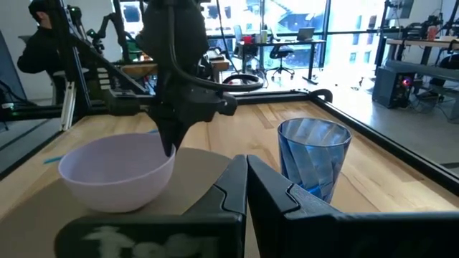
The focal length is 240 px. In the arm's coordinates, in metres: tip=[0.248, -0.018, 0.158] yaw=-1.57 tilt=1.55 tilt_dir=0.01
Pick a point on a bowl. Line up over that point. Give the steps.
Bowl: at (118, 172)
Where the gripper would land: below the image
Gap right in the image ≈ -0.196 m
Gap up in the image ≈ 0.224 m
Image right, in the arm's axes = (cos(yaw), sin(yaw)) = (cos(-1.57), sin(-1.57)) = (0.001, -1.000)
Image up, in the arm's axes = (-sin(yaw), cos(yaw)) = (1.000, 0.001)
Move = gap right × image right + gap up × image up = -0.196 × (0.001, -1.000) + 0.224 × (1.000, 0.001) = (0.224, 0.196) m
Target = tip + move = (0.248, -0.018) + (0.224, 0.196) = (0.472, 0.178) m
Length of the move = √(0.224² + 0.196²) = 0.298 m
Lined up before moving (within 0.02 m)? 0.298 ≥ 0.02, so no
